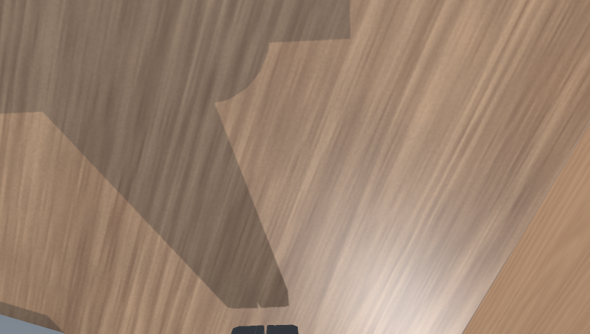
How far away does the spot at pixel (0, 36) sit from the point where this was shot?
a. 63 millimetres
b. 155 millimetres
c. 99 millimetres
c
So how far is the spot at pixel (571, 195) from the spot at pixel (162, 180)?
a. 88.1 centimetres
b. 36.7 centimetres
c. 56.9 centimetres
a
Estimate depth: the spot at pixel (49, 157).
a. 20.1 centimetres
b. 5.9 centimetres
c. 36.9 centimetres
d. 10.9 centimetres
d
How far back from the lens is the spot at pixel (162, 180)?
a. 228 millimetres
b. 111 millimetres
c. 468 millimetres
b
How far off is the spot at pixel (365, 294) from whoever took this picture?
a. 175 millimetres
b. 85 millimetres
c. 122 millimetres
c
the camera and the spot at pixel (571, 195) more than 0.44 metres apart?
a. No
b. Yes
b
